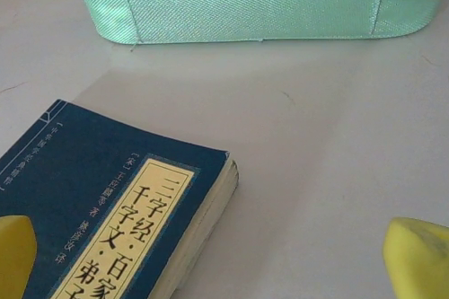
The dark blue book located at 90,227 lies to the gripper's left.
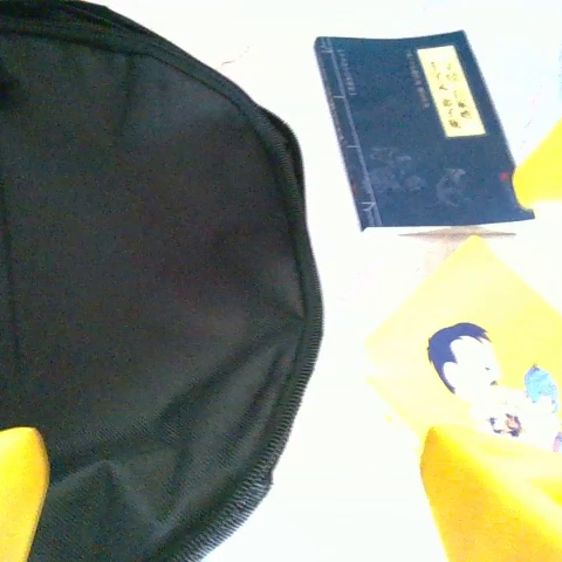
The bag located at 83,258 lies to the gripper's left.
